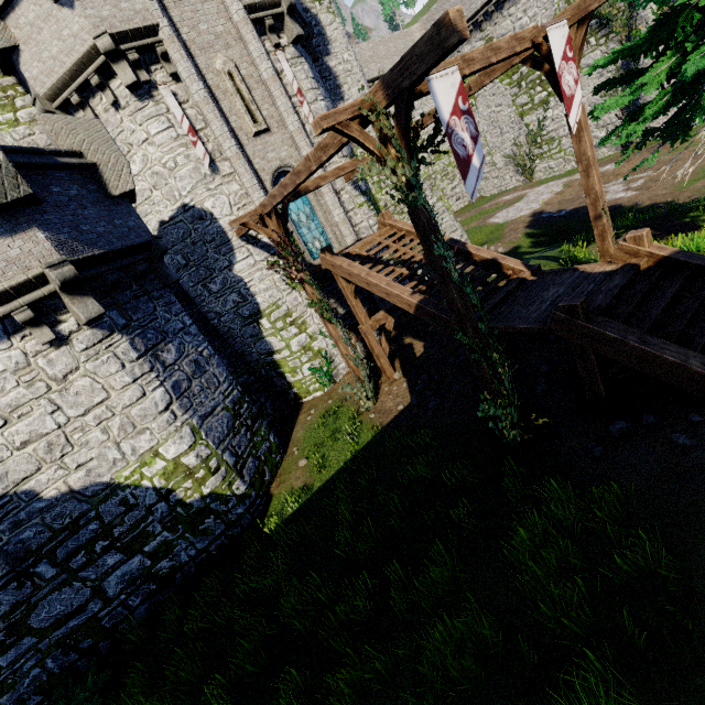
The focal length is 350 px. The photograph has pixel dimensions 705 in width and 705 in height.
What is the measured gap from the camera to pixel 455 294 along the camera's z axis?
670cm

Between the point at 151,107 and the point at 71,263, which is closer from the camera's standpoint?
the point at 71,263

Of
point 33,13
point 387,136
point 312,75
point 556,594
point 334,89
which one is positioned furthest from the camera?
point 334,89

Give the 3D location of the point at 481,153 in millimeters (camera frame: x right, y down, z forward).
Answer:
(2334, -3585, 6355)

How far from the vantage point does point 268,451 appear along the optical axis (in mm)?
12453

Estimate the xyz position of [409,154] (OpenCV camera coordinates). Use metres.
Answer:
(0.94, -3.26, 5.82)

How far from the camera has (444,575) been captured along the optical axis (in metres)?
6.43

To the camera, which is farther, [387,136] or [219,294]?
[219,294]

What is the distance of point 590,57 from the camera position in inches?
954

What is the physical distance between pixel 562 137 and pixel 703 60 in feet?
84.8

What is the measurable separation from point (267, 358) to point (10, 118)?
41.7 feet

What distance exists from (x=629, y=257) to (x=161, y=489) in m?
13.1

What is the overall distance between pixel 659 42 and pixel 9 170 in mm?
14884

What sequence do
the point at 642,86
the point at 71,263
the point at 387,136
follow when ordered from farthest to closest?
the point at 642,86
the point at 71,263
the point at 387,136

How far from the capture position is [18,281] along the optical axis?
24.2 feet

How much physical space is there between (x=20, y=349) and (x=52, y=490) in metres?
3.38

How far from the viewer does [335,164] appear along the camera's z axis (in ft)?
52.0

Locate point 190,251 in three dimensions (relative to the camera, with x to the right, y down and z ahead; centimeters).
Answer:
(-655, -406, 1421)

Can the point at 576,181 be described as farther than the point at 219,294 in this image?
Yes

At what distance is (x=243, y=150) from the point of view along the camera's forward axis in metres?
13.8

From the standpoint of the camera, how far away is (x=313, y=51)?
55.2 ft

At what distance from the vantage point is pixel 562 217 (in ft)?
65.8

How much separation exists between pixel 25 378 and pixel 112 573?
536 centimetres
